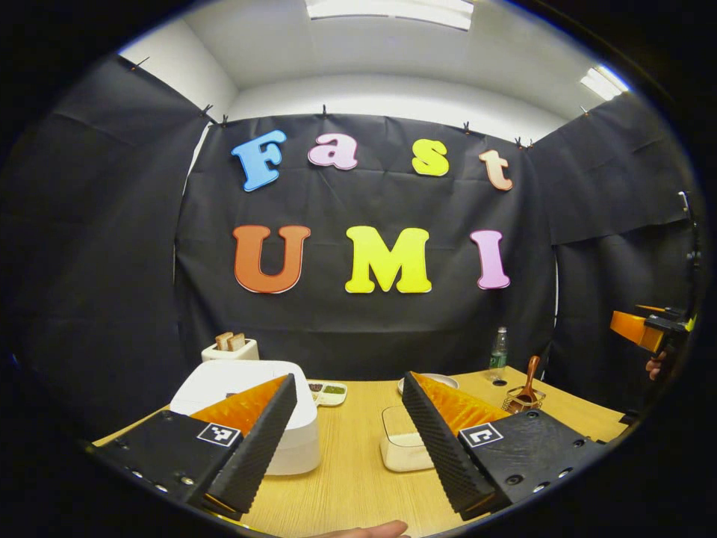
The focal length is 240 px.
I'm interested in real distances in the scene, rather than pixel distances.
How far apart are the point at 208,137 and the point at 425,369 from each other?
165.7 centimetres

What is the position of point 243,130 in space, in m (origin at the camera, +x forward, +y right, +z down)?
(0.935, -0.595, -0.822)

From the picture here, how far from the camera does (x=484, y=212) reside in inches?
39.01

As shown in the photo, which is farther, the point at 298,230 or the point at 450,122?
the point at 450,122

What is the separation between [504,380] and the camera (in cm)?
64.1

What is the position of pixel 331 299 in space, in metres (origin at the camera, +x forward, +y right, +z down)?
(0.888, -0.100, 0.130)

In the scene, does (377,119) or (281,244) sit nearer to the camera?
(281,244)

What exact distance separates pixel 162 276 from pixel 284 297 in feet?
1.68

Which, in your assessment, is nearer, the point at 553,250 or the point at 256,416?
the point at 256,416

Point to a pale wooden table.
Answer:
[351, 479]

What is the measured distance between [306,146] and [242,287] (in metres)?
0.77

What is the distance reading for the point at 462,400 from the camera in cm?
9.6

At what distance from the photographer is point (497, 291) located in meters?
0.93

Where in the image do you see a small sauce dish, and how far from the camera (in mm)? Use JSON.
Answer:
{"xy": [327, 390], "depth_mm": 634}

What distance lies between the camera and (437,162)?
101.3 cm

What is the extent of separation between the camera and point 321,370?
0.83m

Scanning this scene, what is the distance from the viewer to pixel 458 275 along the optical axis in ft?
3.07

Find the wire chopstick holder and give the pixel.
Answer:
(522, 400)

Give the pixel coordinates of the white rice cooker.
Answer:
(302, 445)

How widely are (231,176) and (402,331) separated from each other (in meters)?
1.06

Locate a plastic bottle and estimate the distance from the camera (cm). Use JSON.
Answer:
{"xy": [498, 350], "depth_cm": 66.8}

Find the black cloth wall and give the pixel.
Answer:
[105,261]

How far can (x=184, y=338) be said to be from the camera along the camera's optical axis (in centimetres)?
73.6
